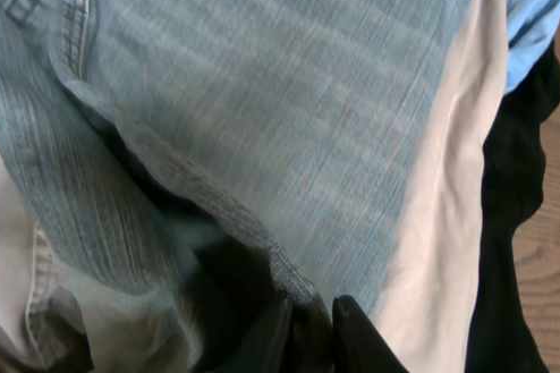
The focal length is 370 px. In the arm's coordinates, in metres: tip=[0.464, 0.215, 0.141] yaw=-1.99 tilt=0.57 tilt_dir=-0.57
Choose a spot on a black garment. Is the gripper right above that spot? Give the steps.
Black garment: at (503, 358)
Where the gripper would land: (298, 269)
Gap right in the image: about 0.133 m
Gap up in the image: about -0.063 m
Image right, in the arm's axes = (cos(yaw), sin(yaw)) = (cos(-1.99), sin(-1.99)) = (-0.407, -0.913)
Image up, in the arm's axes = (-sin(yaw), cos(yaw)) = (0.913, -0.407)
Move = gap right * image right + gap up * image up = 0.133 * (-0.407, -0.913) + (-0.063) * (0.913, -0.407) = (-0.112, -0.096) m
Target = tip + move = (0.464, 0.215) + (-0.112, -0.096) = (0.352, 0.119) m
Distance to move = sqrt((-0.112)^2 + (-0.096)^2) = 0.148 m
Lined up (within 0.02 m)? 0.148 >= 0.02, so no
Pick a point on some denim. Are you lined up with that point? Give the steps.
Denim: at (206, 102)
Where the gripper would land: (298, 269)
Gap right in the image: about -0.044 m
Gap up in the image: about 0.078 m
Image right, in the arm's axes = (cos(yaw), sin(yaw)) = (cos(-1.99), sin(-1.99)) = (-0.407, -0.913)
Image up, in the arm's axes = (-sin(yaw), cos(yaw)) = (0.913, -0.407)
Move = gap right * image right + gap up * image up = -0.044 * (-0.407, -0.913) + 0.078 * (0.913, -0.407) = (0.089, 0.008) m
Target = tip + move = (0.464, 0.215) + (0.089, 0.008) = (0.553, 0.223) m
Distance to move = sqrt(0.089^2 + 0.008^2) = 0.089 m
Lined up (within 0.02 m)? 0.089 >= 0.02, so no
